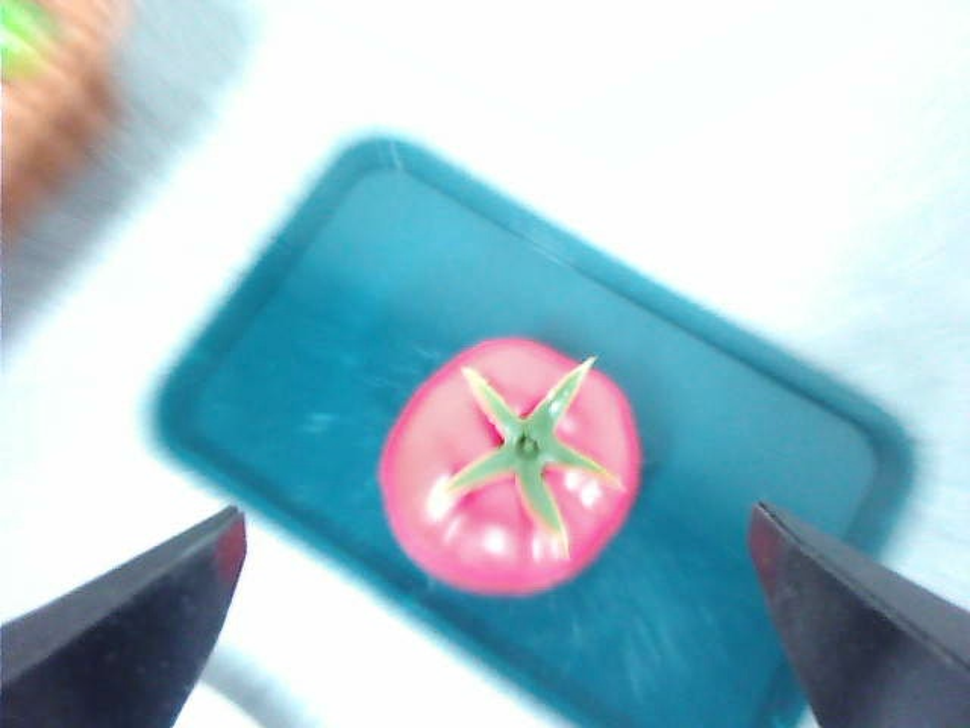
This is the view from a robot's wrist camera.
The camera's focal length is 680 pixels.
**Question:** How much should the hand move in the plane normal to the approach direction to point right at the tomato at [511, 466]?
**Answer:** right: 0.003 m, down: 0.025 m

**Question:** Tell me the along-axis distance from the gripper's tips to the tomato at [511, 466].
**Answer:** about 0.064 m

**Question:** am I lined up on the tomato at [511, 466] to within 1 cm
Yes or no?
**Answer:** no

